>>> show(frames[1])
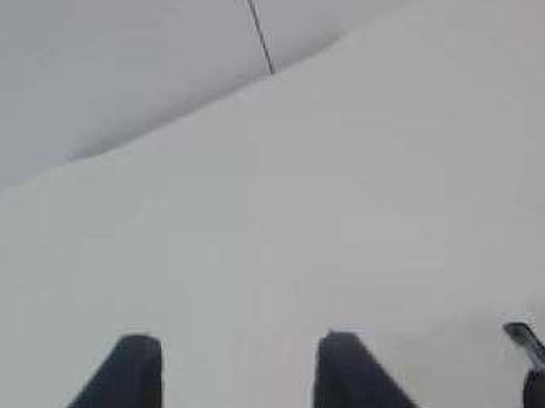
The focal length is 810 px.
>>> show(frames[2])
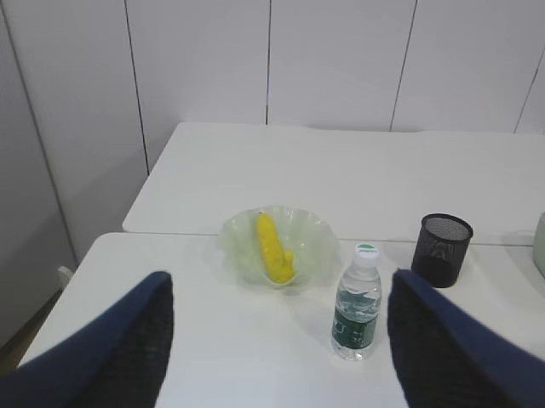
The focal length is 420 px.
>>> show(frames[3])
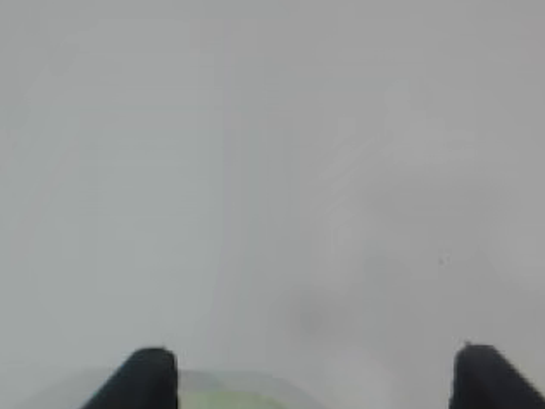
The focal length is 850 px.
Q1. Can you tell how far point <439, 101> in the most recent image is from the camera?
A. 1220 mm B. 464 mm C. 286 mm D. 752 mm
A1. D

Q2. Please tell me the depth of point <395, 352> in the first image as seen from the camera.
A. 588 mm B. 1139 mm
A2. A

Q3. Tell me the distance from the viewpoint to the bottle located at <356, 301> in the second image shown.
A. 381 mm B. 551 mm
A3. B

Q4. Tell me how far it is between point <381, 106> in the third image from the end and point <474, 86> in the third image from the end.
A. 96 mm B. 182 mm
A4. A

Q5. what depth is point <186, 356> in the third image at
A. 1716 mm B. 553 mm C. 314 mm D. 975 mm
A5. B

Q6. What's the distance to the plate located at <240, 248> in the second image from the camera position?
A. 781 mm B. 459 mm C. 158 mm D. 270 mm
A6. A

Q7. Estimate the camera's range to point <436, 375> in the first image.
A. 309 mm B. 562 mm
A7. B

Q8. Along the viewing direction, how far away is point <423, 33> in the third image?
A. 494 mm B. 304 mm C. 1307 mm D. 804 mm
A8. D

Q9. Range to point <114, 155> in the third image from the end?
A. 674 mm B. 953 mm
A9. B

